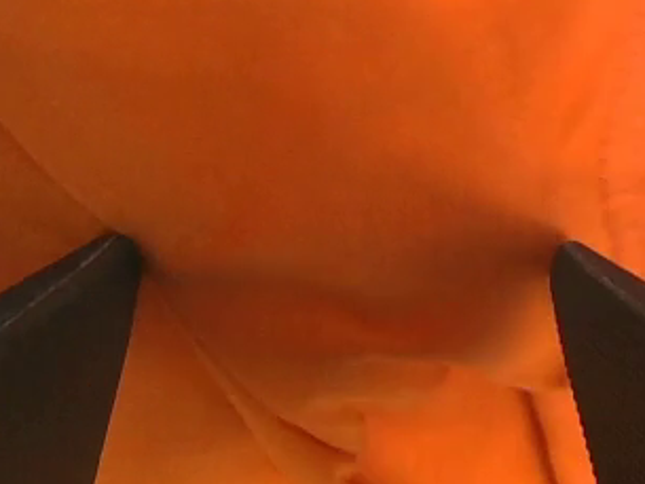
Q: farther from camera: the point at (15,301) or the point at (53,127)?
A: the point at (53,127)
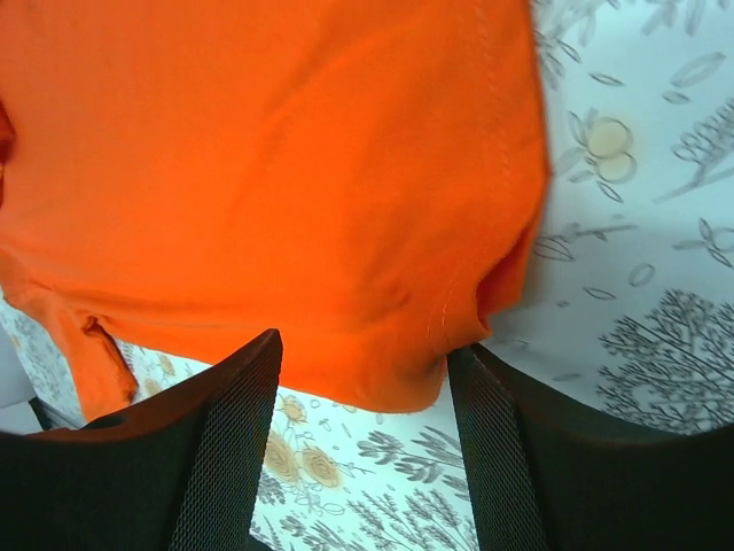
Q: farther from camera: the point at (437,374) or the point at (171,420)?
A: the point at (437,374)
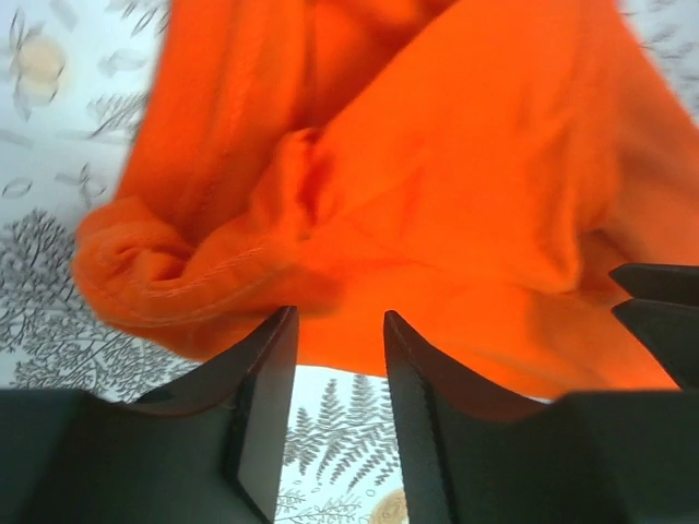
Q: farther from camera: the point at (66,276) or the point at (190,378)?
A: the point at (66,276)
